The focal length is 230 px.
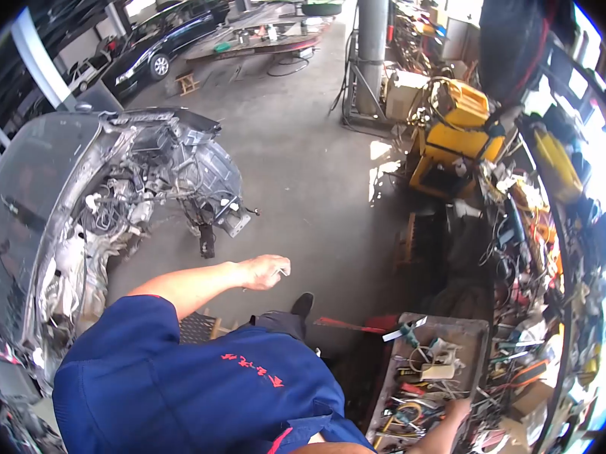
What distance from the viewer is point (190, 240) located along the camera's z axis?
60.83 inches

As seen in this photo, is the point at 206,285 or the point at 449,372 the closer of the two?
the point at 206,285

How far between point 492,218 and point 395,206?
796 mm

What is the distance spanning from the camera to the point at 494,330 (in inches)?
26.63

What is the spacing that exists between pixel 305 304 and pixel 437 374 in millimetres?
945

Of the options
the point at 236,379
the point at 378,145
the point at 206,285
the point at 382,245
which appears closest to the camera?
the point at 236,379

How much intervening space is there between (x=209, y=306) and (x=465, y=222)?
5.950 feet

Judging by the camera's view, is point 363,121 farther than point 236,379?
Yes

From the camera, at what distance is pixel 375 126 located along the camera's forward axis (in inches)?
80.45

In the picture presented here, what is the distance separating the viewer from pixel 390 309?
134.6 centimetres

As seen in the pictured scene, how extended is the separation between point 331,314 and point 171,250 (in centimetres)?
121.2

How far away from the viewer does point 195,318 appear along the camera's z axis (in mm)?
1145

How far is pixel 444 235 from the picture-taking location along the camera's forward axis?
4.263 ft

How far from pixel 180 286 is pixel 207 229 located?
94.4 centimetres

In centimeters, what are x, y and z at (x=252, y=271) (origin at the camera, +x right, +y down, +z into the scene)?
(-11.4, 10.1, 50.7)

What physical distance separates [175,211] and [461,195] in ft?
6.597

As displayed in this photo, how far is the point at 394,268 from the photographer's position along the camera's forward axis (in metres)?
1.463

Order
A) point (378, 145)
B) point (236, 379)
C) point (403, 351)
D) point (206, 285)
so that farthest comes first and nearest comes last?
1. point (378, 145)
2. point (403, 351)
3. point (206, 285)
4. point (236, 379)

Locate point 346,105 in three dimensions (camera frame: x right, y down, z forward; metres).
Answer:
(0.410, -1.160, 1.965)

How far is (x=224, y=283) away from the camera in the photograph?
46.6cm

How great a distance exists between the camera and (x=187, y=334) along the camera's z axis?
1.100 meters

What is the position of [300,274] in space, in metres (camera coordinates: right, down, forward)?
(-0.017, 0.329, 1.571)
